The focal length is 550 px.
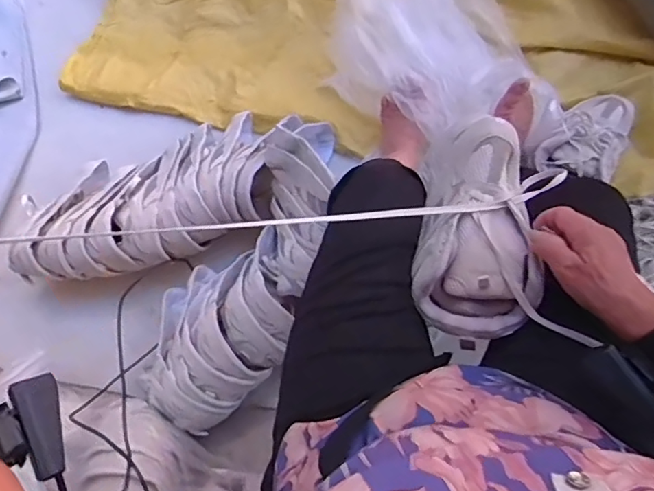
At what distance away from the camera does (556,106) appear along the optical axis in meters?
0.938

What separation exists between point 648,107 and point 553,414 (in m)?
0.783

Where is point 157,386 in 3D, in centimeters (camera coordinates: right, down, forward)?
(-26.4, 21.9, 85.2)

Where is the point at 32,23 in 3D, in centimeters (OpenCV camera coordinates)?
(-60.9, -46.0, 112.9)

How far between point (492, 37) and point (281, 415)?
0.859 m

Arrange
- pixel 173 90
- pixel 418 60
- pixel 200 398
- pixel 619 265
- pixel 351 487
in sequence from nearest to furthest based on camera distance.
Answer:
pixel 351 487, pixel 619 265, pixel 200 398, pixel 418 60, pixel 173 90

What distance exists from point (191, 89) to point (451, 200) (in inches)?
26.92

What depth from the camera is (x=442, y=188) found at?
1.989ft

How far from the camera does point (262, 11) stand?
109.9cm

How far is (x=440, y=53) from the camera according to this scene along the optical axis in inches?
37.80

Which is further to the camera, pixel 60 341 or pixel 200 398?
pixel 60 341

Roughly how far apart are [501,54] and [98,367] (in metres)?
0.982

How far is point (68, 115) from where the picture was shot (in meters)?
1.062

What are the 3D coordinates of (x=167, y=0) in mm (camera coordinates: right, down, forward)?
(-328, -502, 1117)

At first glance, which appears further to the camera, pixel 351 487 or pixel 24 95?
pixel 24 95

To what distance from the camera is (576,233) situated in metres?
0.486

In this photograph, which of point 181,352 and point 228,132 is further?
point 228,132

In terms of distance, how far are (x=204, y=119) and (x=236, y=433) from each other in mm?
587

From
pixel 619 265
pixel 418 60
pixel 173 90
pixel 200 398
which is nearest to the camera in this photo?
pixel 619 265

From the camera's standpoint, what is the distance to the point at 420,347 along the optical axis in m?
0.554

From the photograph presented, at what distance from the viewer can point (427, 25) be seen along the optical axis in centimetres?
96.5

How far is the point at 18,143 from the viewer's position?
1.058 metres

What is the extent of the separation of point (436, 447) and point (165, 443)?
0.611 m
